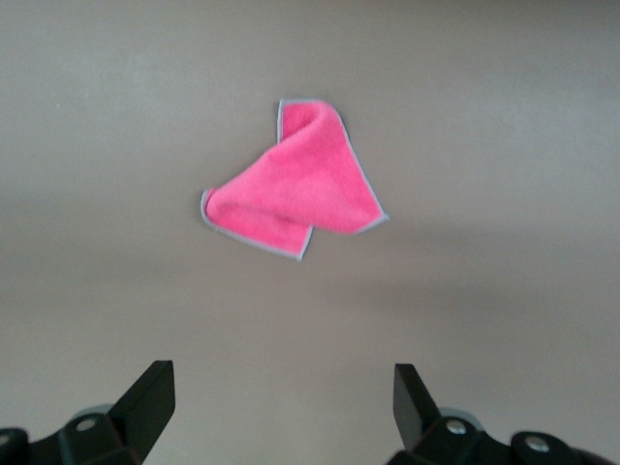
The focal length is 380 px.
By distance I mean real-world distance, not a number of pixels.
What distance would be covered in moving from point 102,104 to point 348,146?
318 millimetres

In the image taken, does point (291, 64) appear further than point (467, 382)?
No

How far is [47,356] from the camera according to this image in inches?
21.71

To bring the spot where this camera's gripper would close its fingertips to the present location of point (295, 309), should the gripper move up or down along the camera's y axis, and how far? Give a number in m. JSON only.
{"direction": "down", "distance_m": 0.049}

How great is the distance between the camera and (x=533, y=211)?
0.51 metres

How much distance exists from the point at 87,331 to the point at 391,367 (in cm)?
45.2

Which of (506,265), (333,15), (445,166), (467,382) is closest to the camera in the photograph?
(333,15)

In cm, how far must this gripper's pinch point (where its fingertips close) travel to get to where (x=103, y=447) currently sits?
8.1

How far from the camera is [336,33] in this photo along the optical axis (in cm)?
45.7

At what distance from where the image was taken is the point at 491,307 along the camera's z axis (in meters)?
0.54

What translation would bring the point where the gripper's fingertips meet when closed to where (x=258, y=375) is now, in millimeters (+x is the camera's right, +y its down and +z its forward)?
(-71, 153, 398)

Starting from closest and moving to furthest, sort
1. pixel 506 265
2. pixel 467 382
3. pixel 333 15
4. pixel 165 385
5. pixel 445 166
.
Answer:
pixel 165 385 < pixel 333 15 < pixel 445 166 < pixel 506 265 < pixel 467 382

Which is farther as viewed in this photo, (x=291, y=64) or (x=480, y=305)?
(x=480, y=305)

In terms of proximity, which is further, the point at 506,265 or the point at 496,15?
the point at 506,265

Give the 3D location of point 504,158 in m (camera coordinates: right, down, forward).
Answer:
(0.253, -0.100, 0.492)

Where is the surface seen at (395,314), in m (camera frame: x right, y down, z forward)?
(0.120, 0.116, 0.541)

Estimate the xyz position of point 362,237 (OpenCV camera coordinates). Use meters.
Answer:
(0.069, 0.005, 0.515)

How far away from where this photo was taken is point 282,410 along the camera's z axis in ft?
1.89

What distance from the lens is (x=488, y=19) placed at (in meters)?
0.45

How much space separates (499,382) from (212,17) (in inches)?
25.48

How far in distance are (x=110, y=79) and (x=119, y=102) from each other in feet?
0.09

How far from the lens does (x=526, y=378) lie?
568mm

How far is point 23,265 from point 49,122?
20.4 centimetres

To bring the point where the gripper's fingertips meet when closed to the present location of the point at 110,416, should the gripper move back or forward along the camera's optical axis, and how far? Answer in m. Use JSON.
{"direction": "back", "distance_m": 0.051}

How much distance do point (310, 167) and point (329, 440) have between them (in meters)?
0.43

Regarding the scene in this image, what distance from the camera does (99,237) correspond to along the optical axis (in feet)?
1.68

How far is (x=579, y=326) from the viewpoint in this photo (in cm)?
54.9
